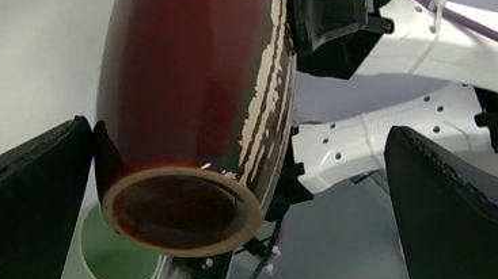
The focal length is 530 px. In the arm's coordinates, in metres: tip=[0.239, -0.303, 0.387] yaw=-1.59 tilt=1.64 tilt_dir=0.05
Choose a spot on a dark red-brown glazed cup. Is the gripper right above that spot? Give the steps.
Dark red-brown glazed cup: pixel (196, 95)
Going straight down, the gripper lands at: (237, 134)
Gap right in the picture ≈ -0.022 m
Gap up in the picture ≈ -0.005 m (measured parallel to the ground, though from here the point appears above the landing spot)
Picture right, in the arm's axes = (cos(yaw), sin(yaw)) = (cos(-1.59), sin(-1.59)) = (-0.019, -1.000)
Picture up, in the arm's axes = (-sin(yaw), cos(yaw)) = (1.000, -0.019)
Move = gap right × picture right + gap up × picture up = -0.022 × (-0.019, -1.000) + (-0.005) × (1.000, -0.019) = (-0.005, 0.022) m
New position = tip + move = (0.239, -0.303) + (-0.005, 0.022) = (0.234, -0.281) m
Distance to move = √((-0.005)² + 0.022²) = 0.023 m
Lined up (within 0.02 m)? 0.023 ≥ 0.02, so no
